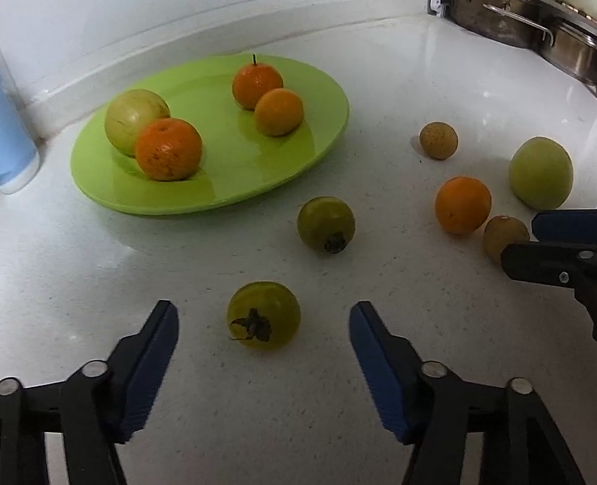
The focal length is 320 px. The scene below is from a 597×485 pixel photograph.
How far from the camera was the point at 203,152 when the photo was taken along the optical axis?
0.213 meters

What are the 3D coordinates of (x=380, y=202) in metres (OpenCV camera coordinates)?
(0.049, -0.023, 0.188)

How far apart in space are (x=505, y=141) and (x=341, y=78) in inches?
6.69

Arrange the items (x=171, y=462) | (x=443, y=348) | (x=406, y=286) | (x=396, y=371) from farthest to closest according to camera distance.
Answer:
1. (x=406, y=286)
2. (x=443, y=348)
3. (x=171, y=462)
4. (x=396, y=371)

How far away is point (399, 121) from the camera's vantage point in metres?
0.242

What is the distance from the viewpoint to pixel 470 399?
6.7 centimetres

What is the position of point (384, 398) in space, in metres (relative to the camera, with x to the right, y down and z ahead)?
(0.024, 0.042, 0.078)

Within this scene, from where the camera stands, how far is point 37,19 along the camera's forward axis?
178 mm

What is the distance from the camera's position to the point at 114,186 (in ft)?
0.585

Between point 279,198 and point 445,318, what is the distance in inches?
4.53

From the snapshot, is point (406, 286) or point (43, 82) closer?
point (406, 286)

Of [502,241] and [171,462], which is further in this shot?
[502,241]

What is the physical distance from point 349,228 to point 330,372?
67 mm

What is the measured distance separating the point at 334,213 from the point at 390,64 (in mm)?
266

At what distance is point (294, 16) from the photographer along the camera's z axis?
36.0 centimetres

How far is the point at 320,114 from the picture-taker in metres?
0.220

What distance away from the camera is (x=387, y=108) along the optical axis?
10.00 inches

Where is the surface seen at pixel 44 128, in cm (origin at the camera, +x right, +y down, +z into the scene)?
(-26.8, -12.0, 25.0)

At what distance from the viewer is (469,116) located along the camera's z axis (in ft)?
0.823

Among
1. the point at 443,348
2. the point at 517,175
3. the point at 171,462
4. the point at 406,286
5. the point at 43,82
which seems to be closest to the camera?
the point at 171,462

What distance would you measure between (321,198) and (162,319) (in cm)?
9.6

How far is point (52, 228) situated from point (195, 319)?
137 mm

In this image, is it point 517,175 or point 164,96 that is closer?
point 517,175
